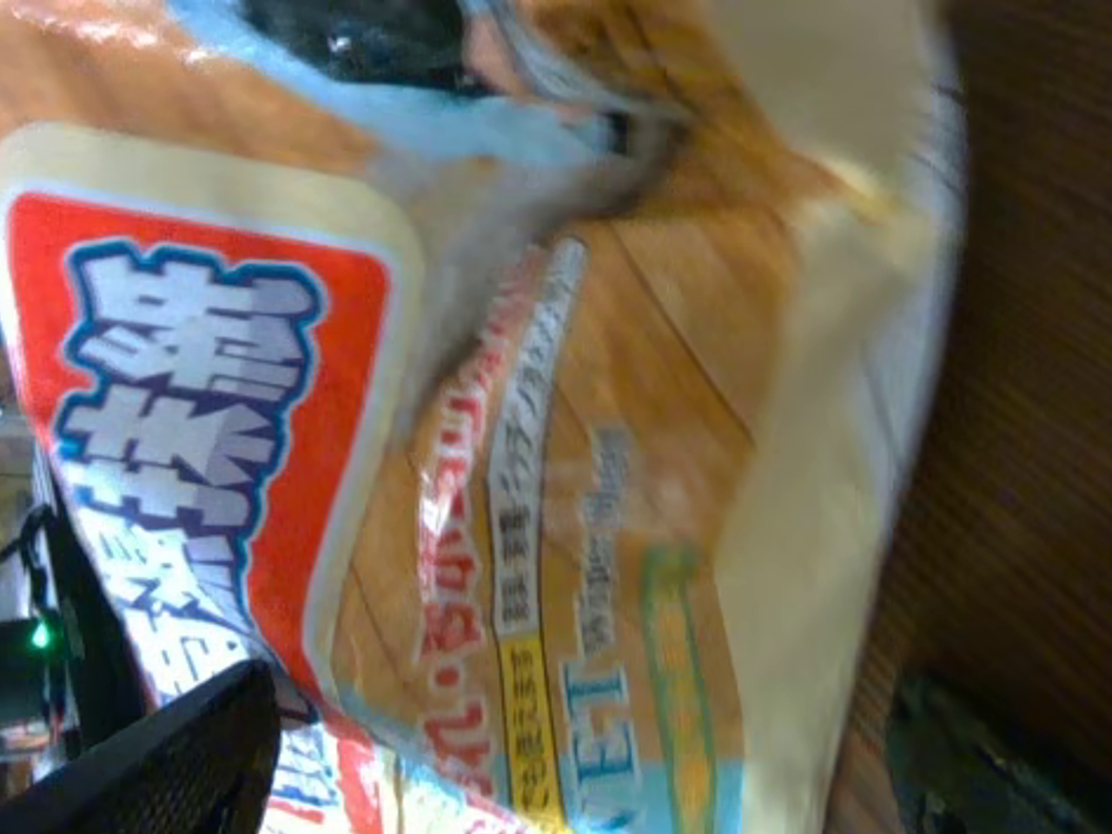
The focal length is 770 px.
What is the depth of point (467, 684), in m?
0.09
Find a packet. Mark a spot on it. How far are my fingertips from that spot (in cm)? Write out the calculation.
Where the fingertips would meet: pixel (582, 702), depth ≈ 9.5 cm
Packet: pixel (453, 262), depth ≈ 8.7 cm
Forward = object depth − fingertip depth = 8.7 − 9.5 = -0.8 cm
Right of the fingertips ≈ -1.5 cm
Down from the fingertips ≈ -5.3 cm
Total distance = √(forward² + right² + down²) = √((-0.8)² + (-1.5)² + (-5.3)²) = 5.6 cm
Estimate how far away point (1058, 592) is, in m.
0.08
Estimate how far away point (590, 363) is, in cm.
8.6
